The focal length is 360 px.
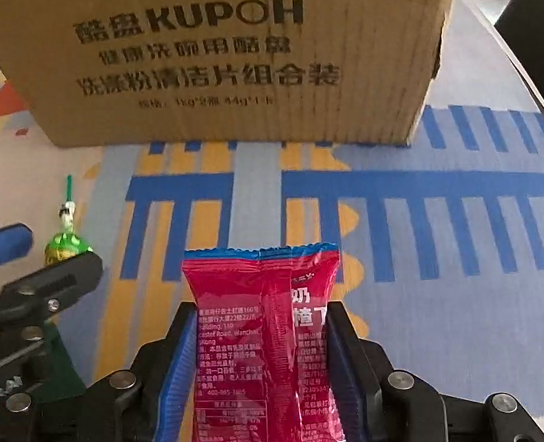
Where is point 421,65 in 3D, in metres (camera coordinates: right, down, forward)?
(0.067, -0.069, 0.141)

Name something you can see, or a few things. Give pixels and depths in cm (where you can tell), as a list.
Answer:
- green lollipop (67, 246)
- red snack packet (264, 361): 11.0 cm
- KUPOH cardboard box (208, 33): 13.6 cm

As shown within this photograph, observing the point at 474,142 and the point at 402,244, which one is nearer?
the point at 402,244

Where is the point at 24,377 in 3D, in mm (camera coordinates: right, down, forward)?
(-70, 45, 78)

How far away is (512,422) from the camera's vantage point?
0.058 metres

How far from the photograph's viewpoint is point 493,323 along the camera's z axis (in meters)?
0.144

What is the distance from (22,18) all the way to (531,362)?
292 millimetres

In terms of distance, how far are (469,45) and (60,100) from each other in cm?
31.0

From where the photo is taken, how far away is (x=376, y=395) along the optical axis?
0.074 meters

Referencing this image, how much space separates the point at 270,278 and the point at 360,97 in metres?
0.100

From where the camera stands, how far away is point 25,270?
17.5 cm

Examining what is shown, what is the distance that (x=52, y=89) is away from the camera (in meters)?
0.166

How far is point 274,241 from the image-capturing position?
0.573 feet

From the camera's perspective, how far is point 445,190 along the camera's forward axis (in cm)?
18.1

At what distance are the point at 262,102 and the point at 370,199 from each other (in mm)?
74

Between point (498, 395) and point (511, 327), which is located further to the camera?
point (511, 327)

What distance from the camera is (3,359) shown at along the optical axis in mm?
72

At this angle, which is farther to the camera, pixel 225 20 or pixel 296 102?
pixel 296 102
